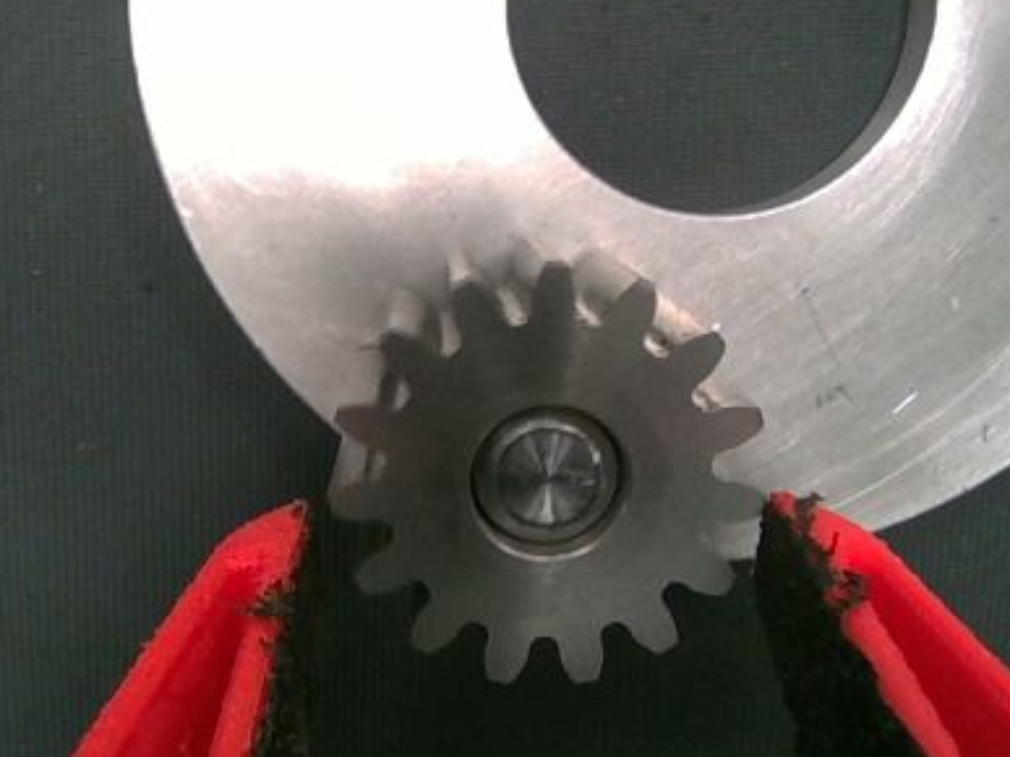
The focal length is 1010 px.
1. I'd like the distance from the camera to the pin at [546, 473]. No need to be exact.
About 4 in.
